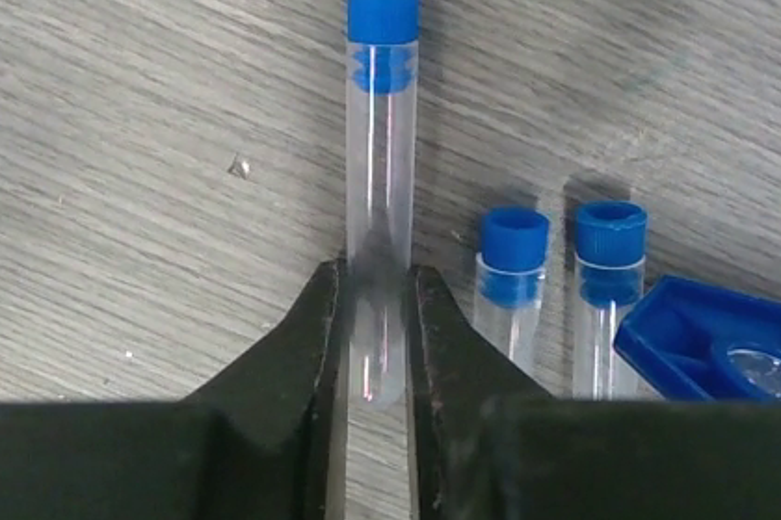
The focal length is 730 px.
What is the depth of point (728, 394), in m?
0.111
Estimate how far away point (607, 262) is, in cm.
13.4
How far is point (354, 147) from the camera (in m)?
0.134
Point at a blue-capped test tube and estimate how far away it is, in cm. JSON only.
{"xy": [382, 17], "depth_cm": 12.2}
